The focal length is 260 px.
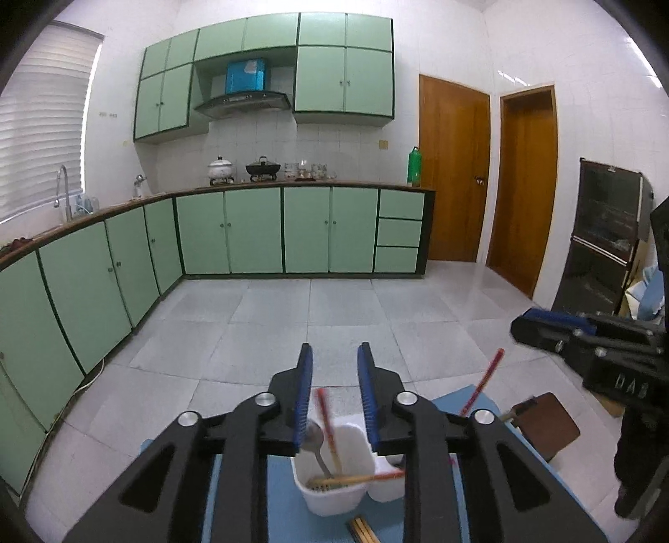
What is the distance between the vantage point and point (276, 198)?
5.899 feet

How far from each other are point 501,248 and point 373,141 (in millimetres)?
1785

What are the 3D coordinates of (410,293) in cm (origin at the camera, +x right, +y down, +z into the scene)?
(57.9, 7.4, 188.3)

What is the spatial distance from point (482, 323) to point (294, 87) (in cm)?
218.4

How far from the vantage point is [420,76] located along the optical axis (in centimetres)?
179.6

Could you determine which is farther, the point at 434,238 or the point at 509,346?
the point at 434,238

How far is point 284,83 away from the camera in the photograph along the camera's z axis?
1.80 metres

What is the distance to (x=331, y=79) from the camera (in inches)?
58.89

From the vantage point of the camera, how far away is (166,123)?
1.51 metres

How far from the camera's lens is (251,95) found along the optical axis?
1.50 meters

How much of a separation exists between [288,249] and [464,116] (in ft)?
7.40

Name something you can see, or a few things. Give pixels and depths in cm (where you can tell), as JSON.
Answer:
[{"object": "red-tipped chopstick", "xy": [325, 422]}, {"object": "brown stool", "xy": [547, 422]}, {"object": "white utensil caddy", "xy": [334, 497], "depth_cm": 16.3}]

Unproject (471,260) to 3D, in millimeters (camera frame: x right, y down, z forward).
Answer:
(1592, -280, 2679)

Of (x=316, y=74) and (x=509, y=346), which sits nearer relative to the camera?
(x=509, y=346)

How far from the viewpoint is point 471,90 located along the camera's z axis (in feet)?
6.02

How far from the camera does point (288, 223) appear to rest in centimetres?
188.7

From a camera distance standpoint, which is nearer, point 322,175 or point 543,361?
point 543,361

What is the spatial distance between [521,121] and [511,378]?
248.0 cm
